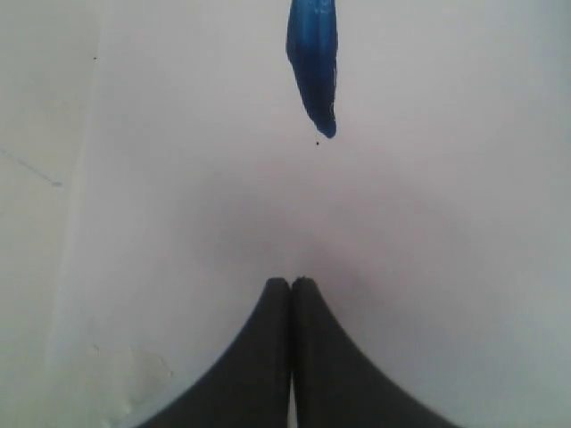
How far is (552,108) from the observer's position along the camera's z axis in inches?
6.98

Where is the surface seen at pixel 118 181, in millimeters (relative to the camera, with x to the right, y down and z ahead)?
(-51, -4, 136)

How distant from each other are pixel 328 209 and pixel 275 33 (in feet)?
0.24

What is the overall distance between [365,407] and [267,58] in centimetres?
12.9

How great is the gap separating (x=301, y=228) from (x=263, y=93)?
51mm

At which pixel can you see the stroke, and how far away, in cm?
(314,59), 16.5 cm

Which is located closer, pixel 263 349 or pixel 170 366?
pixel 263 349

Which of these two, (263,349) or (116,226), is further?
(116,226)

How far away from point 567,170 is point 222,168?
0.424 ft

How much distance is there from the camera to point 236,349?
81 millimetres

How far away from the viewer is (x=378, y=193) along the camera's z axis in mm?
150

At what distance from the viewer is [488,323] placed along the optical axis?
140mm

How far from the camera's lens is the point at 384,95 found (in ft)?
0.54

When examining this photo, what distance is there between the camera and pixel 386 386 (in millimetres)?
70

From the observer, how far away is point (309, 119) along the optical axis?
156 mm

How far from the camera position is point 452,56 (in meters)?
0.18

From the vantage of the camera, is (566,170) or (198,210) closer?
(198,210)

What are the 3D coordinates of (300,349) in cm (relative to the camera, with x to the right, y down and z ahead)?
(0.3, 3.0, 8.5)
